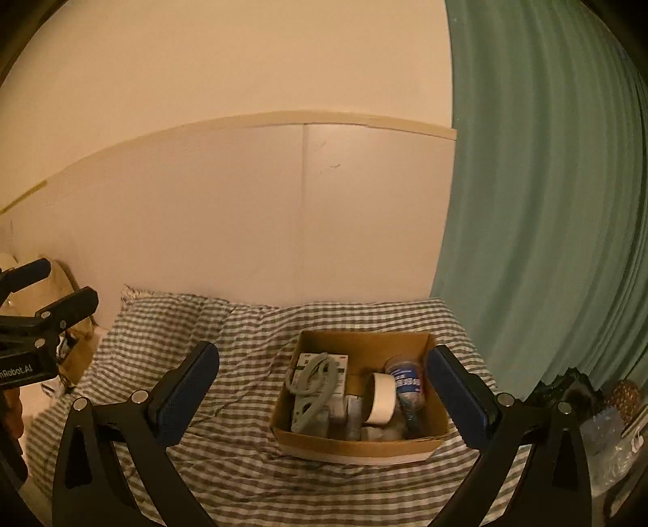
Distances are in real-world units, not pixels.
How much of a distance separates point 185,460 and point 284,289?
430mm

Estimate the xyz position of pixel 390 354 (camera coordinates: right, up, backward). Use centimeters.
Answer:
(11.0, -13.9, -39.1)

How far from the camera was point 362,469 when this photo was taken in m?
0.27

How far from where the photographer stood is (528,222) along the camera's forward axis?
1.850 ft

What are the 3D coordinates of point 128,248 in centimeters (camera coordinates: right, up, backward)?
(-53.5, 6.3, -53.0)

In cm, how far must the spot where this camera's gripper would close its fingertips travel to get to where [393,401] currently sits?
23.6

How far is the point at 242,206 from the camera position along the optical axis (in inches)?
19.66

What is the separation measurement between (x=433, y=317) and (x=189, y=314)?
556mm

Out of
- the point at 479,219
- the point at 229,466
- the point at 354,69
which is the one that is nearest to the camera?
the point at 229,466

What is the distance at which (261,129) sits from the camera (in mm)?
429

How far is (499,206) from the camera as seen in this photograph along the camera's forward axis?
55.5 cm

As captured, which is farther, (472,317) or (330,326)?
(472,317)

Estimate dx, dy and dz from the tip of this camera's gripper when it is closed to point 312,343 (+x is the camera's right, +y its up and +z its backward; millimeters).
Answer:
(-20, -80, -266)

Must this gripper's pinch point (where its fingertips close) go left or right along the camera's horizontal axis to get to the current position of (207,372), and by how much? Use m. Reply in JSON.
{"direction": "left", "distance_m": 0.050}

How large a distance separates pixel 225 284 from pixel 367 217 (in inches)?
14.52

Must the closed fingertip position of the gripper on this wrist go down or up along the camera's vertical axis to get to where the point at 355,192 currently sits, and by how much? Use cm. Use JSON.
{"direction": "up", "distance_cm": 19.6}

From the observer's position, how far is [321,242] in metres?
0.54

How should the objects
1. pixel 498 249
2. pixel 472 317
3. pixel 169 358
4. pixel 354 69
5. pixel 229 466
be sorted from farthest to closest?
pixel 472 317
pixel 498 249
pixel 169 358
pixel 354 69
pixel 229 466

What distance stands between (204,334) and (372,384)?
371 millimetres

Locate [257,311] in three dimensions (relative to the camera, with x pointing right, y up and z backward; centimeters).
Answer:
(-15.3, -9.2, -55.3)

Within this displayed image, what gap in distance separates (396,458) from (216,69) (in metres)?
0.74

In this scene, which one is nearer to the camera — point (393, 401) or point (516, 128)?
point (393, 401)

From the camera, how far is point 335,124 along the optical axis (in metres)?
0.43

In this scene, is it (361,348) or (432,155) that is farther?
(432,155)

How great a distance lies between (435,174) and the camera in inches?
18.50

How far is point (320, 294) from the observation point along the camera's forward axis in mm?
596

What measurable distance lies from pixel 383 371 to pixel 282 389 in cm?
20.2
